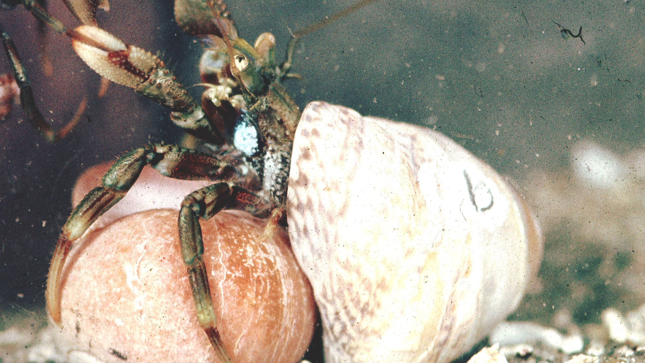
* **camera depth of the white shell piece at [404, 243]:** 4.4 centimetres
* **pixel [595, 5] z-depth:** 4.8 centimetres
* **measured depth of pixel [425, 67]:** 5.1 centimetres
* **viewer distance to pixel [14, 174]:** 5.5 centimetres
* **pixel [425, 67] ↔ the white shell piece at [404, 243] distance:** 1.5 centimetres
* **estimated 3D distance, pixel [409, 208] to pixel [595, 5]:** 2.1 centimetres
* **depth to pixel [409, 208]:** 4.4 centimetres
